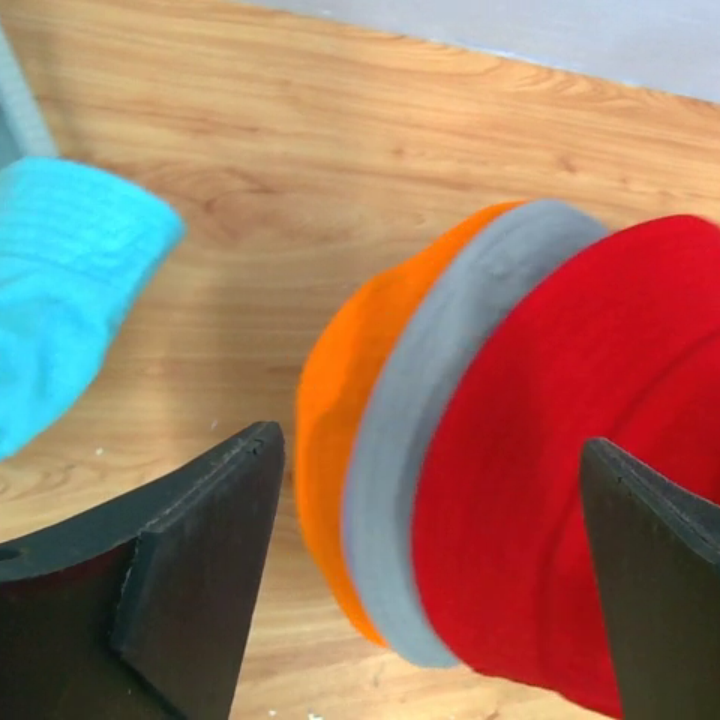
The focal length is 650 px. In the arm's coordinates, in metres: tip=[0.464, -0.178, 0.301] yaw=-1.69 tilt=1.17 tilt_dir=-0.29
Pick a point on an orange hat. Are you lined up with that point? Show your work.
Orange hat: at (362, 333)
Going straight down, the gripper lands at: (262, 500)
Offset right in the picture ≈ 0.010 m
Offset up in the picture ≈ 0.058 m
Picture right, in the arm's axes = (cos(yaw), sin(yaw)) = (cos(-1.69), sin(-1.69)) = (-0.119, -0.993)
Picture up, in the arm's axes = (-sin(yaw), cos(yaw)) = (0.993, -0.119)
Move = offset right * picture right + offset up * picture up = 0.010 * (-0.119, -0.993) + 0.058 * (0.993, -0.119) = (0.056, -0.017) m
Target = tip + move = (0.464, -0.178) + (0.056, -0.017) = (0.520, -0.195) m
Length of the move = sqrt(0.056^2 + (-0.017)^2) = 0.059 m
Lined up (within 0.02 m)? 0.059 >= 0.02, so no
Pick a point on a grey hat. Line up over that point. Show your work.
Grey hat: at (530, 240)
Going straight down, the gripper lands at: (262, 500)
Offset right in the picture ≈ 0.066 m
Offset up in the picture ≈ 0.094 m
Picture right, in the arm's axes = (cos(yaw), sin(yaw)) = (cos(-1.69), sin(-1.69)) = (-0.119, -0.993)
Picture up, in the arm's axes = (-sin(yaw), cos(yaw)) = (0.993, -0.119)
Move = offset right * picture right + offset up * picture up = 0.066 * (-0.119, -0.993) + 0.094 * (0.993, -0.119) = (0.085, -0.077) m
Target = tip + move = (0.464, -0.178) + (0.085, -0.077) = (0.549, -0.255) m
Length of the move = sqrt(0.085^2 + (-0.077)^2) = 0.115 m
Already lined up (within 0.02 m)? 0.115 >= 0.02, so no
